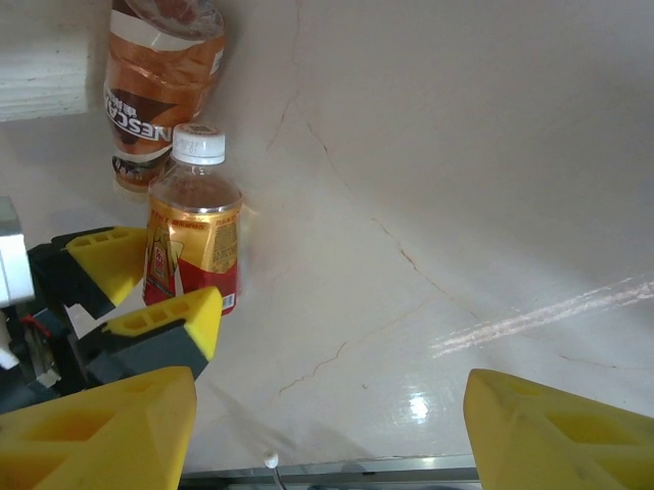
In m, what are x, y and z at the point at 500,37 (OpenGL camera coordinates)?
(0.071, 0.084, -0.160)

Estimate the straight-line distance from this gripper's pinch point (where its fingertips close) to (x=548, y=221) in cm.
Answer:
12.9

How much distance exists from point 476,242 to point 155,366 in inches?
6.70

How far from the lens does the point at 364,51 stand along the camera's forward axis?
19.5 centimetres

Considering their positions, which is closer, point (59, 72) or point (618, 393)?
point (618, 393)

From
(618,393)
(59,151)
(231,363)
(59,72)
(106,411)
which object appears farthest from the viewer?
(59,151)

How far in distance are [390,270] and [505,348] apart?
0.070 m

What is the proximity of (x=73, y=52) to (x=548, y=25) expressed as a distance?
0.817 ft

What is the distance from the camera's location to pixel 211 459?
0.425m

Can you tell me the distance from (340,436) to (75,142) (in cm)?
36.4

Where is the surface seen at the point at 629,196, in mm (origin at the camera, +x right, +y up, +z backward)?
(116, 19, -152)

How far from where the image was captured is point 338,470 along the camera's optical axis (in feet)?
1.001

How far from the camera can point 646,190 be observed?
0.487ft

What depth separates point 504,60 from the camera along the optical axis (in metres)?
0.162

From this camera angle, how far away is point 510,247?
0.183m

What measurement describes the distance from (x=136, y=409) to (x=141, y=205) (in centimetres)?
31.7

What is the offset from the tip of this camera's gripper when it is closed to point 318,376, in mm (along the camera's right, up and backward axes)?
(-6, -60, -191)

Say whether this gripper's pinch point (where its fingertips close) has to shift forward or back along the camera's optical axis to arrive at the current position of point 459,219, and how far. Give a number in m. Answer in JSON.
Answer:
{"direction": "forward", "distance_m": 0.099}

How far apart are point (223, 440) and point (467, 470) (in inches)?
10.01

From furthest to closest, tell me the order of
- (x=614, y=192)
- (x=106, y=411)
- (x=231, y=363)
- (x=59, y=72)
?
(x=231, y=363) → (x=59, y=72) → (x=614, y=192) → (x=106, y=411)

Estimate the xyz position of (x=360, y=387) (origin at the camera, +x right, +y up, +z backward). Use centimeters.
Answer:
(2.3, -9.4, -26.5)

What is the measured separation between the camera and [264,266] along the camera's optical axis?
284 millimetres

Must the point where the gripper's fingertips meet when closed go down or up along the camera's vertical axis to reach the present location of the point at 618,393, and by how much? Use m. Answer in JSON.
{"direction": "down", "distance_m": 0.032}

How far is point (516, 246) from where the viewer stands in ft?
0.595

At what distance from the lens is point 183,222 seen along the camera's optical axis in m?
0.237

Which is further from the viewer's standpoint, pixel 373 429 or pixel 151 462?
pixel 373 429
